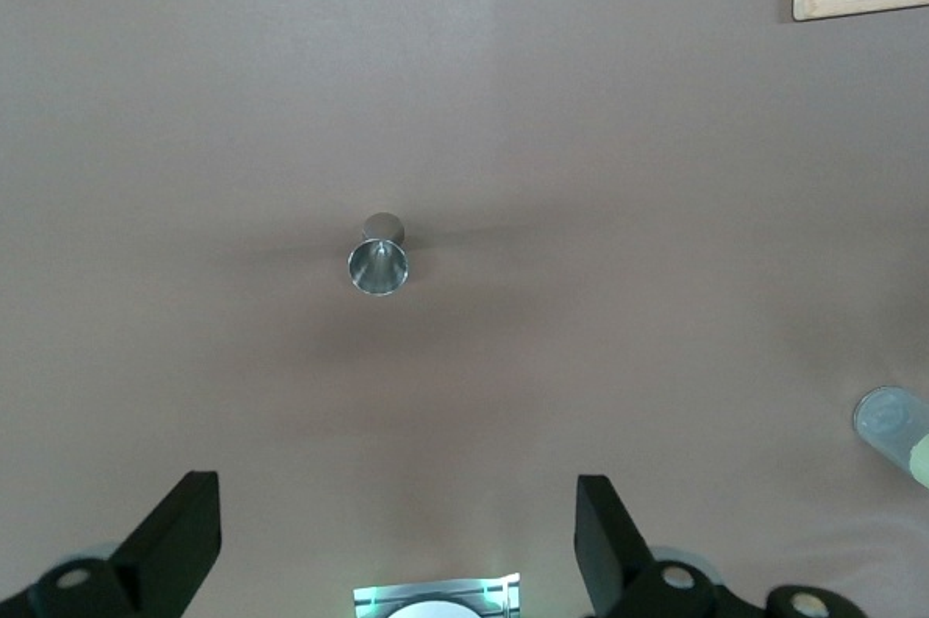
The TCP must translate sideways to align with the polished steel conical jigger near x=377, y=264, by 4.3 cm to the left.
Along where the gripper points, the separation between its tips and the polished steel conical jigger near x=377, y=264 is 34.6 cm.
Pointing the TCP at the polished steel conical jigger near x=377, y=264 means moving it in the image up.
